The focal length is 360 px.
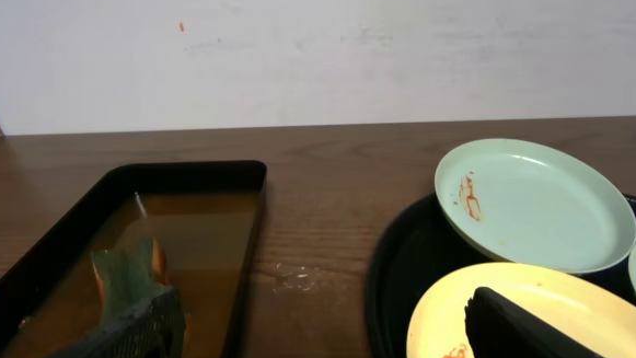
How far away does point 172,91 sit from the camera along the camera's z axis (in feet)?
1.951

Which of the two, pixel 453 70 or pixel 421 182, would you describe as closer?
pixel 421 182

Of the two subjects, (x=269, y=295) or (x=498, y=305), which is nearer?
(x=498, y=305)

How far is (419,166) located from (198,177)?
285 millimetres

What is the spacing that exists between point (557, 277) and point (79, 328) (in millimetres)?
377

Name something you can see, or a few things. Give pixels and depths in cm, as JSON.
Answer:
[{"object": "yellow plate", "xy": [441, 312], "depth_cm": 25.9}]

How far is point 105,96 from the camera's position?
0.599m

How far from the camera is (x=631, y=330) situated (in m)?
0.241

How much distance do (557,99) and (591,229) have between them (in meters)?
0.382

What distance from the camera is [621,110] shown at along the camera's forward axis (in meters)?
0.628

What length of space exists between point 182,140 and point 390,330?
45.7 centimetres

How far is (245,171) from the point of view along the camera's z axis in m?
0.423

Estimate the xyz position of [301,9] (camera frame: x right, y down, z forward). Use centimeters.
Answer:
(-2.4, -24.9, 52.1)

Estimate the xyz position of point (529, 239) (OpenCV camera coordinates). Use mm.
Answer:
(199, 57, 328)

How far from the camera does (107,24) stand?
542 mm

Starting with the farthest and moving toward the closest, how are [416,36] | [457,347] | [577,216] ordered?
[416,36], [577,216], [457,347]

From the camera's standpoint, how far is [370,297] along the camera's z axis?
28.4 cm

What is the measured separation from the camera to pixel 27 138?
0.614m
